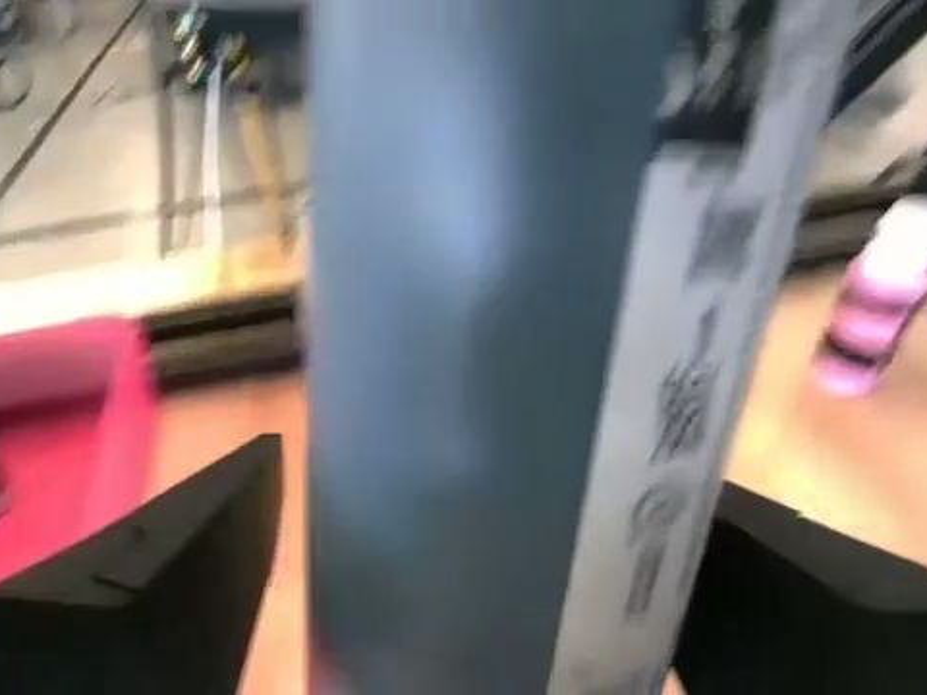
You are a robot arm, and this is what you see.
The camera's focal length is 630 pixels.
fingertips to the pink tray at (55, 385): 343 mm
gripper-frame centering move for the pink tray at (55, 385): left by 214 mm, down by 92 mm
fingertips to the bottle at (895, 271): 307 mm
